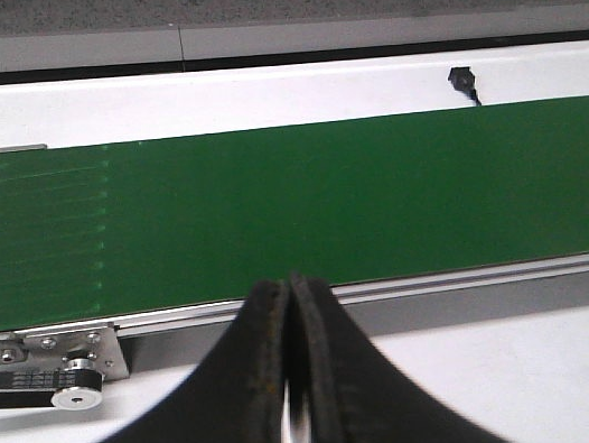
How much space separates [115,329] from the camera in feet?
1.066

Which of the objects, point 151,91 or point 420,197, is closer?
point 420,197

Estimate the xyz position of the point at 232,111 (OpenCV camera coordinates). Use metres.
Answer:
(-0.062, -0.109, 0.539)

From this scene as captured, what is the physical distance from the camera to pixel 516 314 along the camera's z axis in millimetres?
407

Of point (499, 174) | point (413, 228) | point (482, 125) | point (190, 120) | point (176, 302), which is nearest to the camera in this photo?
point (176, 302)

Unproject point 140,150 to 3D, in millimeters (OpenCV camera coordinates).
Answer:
(-114, -52, 401)

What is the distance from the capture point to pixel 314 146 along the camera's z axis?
0.409m

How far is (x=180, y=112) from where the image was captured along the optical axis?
53.5cm

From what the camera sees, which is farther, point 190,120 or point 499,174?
point 190,120

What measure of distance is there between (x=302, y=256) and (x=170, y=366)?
0.119 m

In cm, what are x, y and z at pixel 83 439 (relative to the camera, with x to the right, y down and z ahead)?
(-12.9, 13.2, 34.3)

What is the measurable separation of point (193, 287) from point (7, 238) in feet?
0.414

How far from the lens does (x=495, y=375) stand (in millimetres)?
377

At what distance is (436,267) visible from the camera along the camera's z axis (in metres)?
0.344

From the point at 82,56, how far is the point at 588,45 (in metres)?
0.563

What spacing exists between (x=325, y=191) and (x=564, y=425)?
21.0cm

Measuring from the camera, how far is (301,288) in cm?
11.3

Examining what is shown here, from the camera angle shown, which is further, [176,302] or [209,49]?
[209,49]

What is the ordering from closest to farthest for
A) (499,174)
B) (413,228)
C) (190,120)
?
(413,228), (499,174), (190,120)

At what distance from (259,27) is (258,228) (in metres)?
0.281

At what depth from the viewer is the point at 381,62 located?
0.599 metres

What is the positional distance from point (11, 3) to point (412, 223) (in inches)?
16.04

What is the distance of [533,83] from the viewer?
58.5cm
